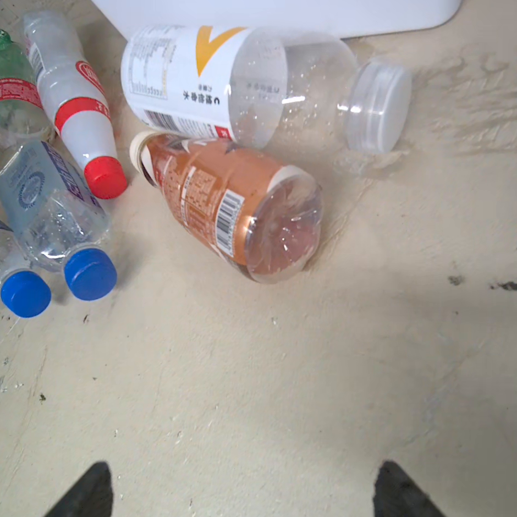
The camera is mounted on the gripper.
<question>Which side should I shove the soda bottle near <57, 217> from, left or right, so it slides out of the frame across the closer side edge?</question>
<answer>right</answer>
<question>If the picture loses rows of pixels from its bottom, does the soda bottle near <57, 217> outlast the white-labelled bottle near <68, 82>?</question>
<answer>no</answer>
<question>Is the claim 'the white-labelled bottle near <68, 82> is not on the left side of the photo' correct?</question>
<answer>no</answer>
